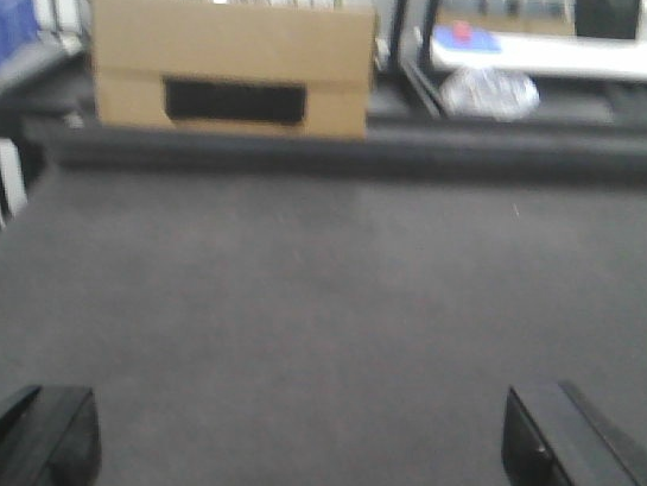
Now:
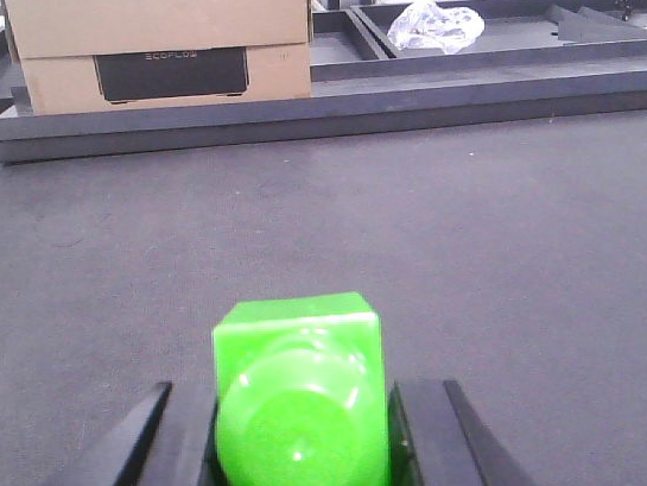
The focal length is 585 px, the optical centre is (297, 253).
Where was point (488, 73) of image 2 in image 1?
[540, 139]
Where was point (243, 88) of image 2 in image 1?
[300, 124]
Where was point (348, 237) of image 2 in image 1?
[385, 274]
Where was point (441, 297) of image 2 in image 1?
[474, 344]
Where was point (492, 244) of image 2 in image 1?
[530, 299]
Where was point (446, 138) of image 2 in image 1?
[493, 194]
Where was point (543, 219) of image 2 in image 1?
[585, 282]
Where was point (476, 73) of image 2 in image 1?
[528, 137]
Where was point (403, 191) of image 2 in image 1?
[444, 238]
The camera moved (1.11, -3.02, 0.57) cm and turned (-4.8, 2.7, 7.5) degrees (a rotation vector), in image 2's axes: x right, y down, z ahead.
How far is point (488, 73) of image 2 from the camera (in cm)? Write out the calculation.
In image 1: (540, 139)
Lens distortion: small
Without the rotation = (540, 139) rotated by (4.8, -2.7, -7.5) degrees = (493, 60)
Shift in y = 60 - 73 = -13 px
Pixels from centre = 60 - 253 = -193 px
Depth = (focal length × move down - pixels from centre × move ahead) / shift = (585 × (-3.02) - (-193) × 0.57) / (-13) = (-1766.7 - (-110.01)) / (-13) = -1656.69 / (-13) = 127.4 cm
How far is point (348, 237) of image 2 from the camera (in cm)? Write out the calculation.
In image 1: (385, 274)
Lens distortion: small
Without the rotation = (385, 274) rotated by (4.8, -2.7, -7.5) degrees = (356, 215)
Shift in y = 215 - 237 = -22 px
Pixels from centre = 215 - 253 = -38 px
Depth = (focal length × move down - pixels from centre × move ahead) / shift = (585 × (-3.02) - (-38) × 0.57) / (-22) = (-1766.7 - (-21.66)) / (-22) = -1745.04 / (-22) = 79.3 cm
